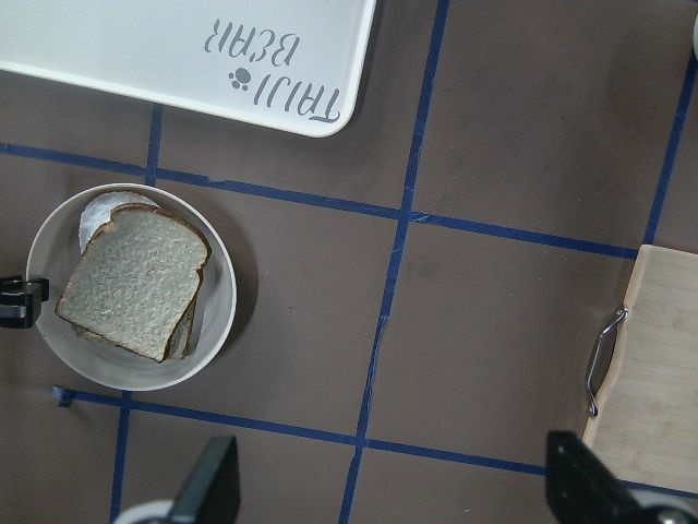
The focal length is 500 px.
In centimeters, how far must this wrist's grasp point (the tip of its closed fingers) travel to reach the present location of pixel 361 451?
39.4

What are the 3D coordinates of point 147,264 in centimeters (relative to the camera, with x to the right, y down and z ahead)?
(-18.7, 0.6, 45.4)

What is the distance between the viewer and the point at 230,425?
52.3cm

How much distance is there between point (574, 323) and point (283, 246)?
298 millimetres

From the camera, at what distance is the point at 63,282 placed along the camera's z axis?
492 millimetres

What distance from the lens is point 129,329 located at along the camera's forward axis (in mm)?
466

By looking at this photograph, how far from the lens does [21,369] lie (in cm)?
51.6

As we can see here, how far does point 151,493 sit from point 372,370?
27.5 cm

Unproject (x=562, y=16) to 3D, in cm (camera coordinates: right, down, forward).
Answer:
(18.6, -21.8, 45.3)

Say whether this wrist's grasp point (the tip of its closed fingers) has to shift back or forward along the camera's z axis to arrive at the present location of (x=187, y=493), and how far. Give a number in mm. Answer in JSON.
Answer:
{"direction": "back", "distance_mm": 46}

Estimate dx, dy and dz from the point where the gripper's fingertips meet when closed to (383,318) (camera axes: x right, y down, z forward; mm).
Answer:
(17, -1, 343)

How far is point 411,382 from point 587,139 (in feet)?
0.951

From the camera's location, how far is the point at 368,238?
1.603 ft

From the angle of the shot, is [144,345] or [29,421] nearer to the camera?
[144,345]

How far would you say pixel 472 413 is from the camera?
1.701 ft

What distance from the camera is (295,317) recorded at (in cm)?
50.2

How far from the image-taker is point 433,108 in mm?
468

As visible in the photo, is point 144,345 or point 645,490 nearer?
point 144,345

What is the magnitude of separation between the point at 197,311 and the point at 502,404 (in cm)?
32.1

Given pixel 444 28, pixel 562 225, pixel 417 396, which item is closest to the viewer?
pixel 444 28

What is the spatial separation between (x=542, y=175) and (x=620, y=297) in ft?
0.475

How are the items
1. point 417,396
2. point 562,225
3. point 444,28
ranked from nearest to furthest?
point 444,28 → point 562,225 → point 417,396

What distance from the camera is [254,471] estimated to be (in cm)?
53.2

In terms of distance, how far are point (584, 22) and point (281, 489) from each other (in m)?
0.546

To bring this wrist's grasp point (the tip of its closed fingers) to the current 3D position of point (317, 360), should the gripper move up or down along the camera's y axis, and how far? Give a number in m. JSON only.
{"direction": "down", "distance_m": 0.043}

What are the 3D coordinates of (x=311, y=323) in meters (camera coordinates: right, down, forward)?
(-0.044, 0.065, 0.504)

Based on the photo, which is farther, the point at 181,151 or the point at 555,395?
the point at 555,395
